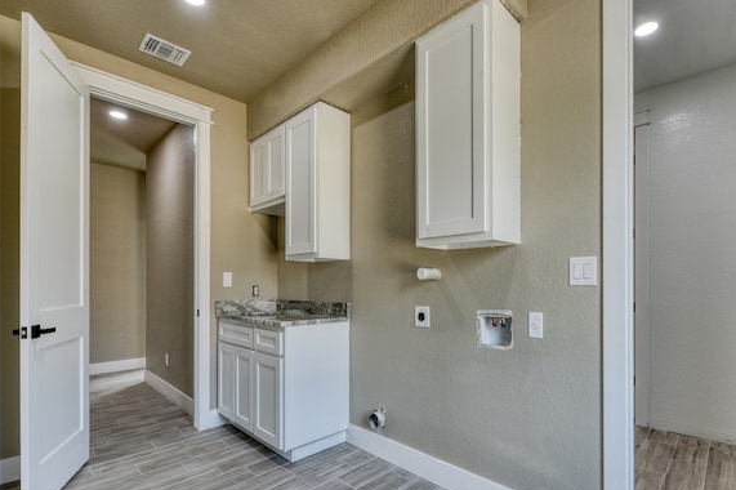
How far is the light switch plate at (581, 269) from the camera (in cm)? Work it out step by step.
Edges: (583, 256), (583, 285)
True size ≈ 13.0 cm
Size in pixels = 285 − 256 = 29 px
Focal length ≈ 380 px
Distance from the camera = focal length × true size / size in pixels = 380 × 13.0 / 29 = 170.3 cm
